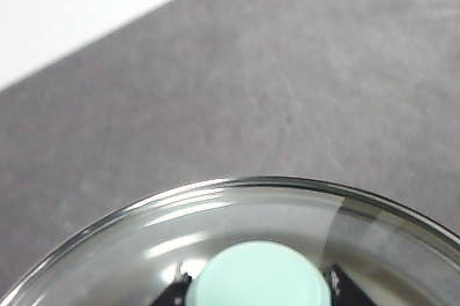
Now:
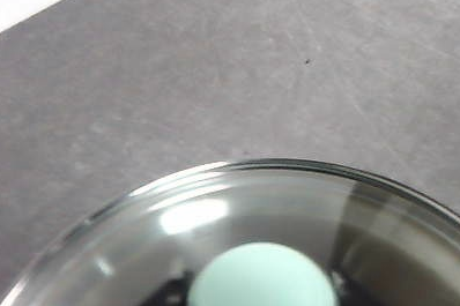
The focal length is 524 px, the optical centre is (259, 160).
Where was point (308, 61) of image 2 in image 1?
[289, 120]
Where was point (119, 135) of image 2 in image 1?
[108, 194]
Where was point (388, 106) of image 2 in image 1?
[366, 164]
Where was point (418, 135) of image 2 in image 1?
[395, 191]
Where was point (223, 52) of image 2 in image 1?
[209, 112]
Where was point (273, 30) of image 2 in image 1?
[256, 90]
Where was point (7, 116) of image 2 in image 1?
out of view
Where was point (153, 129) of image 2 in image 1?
[140, 188]
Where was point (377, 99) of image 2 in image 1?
[355, 157]
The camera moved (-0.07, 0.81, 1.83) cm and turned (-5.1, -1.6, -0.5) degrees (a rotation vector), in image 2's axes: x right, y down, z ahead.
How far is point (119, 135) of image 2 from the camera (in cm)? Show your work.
In image 1: (108, 194)
Lens distortion: small
With the camera's turn undone = (108, 194) rotated by (5.1, 1.6, 0.5) degrees = (124, 146)
Shift in y = 146 - 135 = 11 px
Pixels from centre = 146 - 160 = -14 px
Depth = (focal length * move down - pixels from centre * move ahead) / shift = (524 * 0.81 - (-14) * 1.83) / 11 = (424.44 - (-25.62)) / 11 = 450.06 / 11 = 40.9 cm
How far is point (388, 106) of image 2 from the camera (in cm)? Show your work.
In image 1: (366, 164)
Lens distortion: small
With the camera's turn undone = (366, 164) rotated by (5.1, 1.6, 0.5) degrees = (382, 118)
Shift in y = 118 - 106 = 12 px
Pixels from centre = 118 - 160 = -42 px
Depth = (focal length * move down - pixels from centre * move ahead) / shift = (524 * 0.81 - (-42) * 1.83) / 12 = (424.44 - (-76.86)) / 12 = 501.3 / 12 = 41.8 cm
